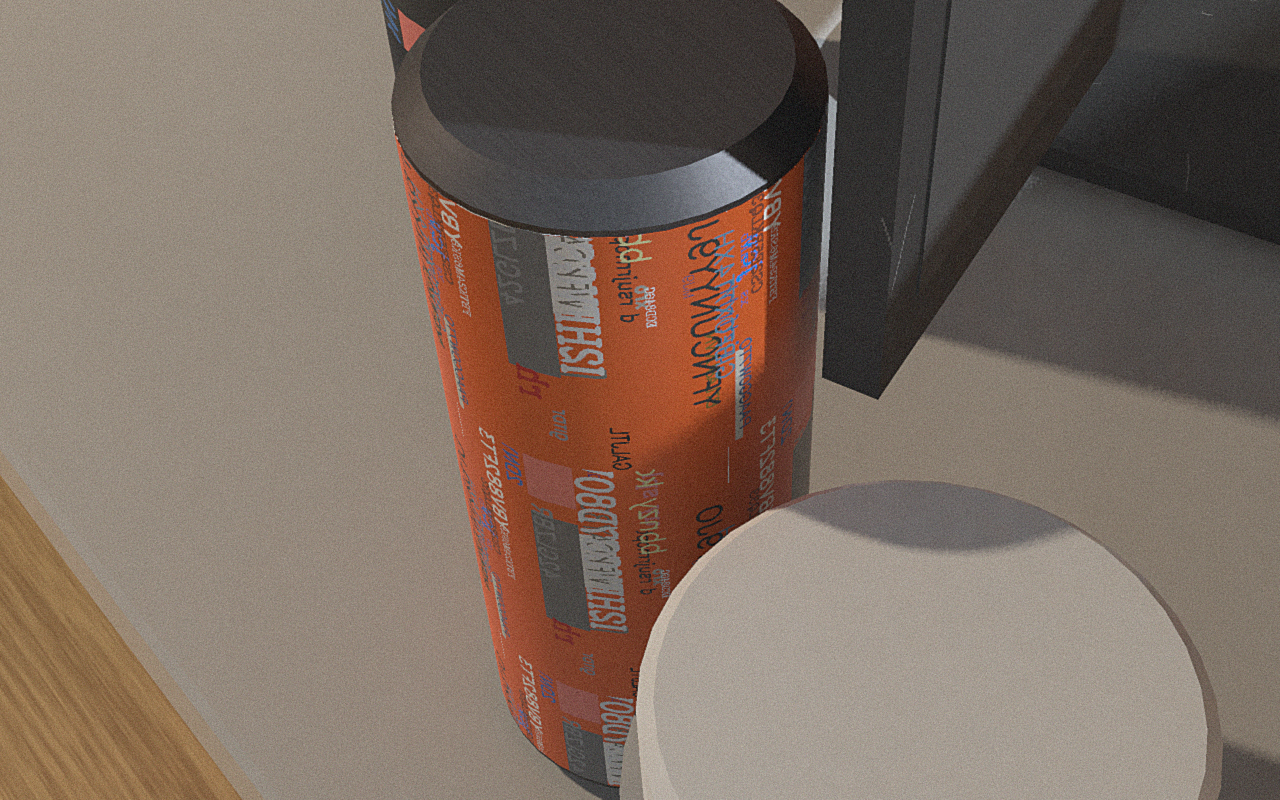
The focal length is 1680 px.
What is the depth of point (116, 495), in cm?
33.3
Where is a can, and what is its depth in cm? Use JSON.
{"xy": [613, 313], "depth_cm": 19.6}
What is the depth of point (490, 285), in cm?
19.9
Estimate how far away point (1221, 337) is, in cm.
34.9
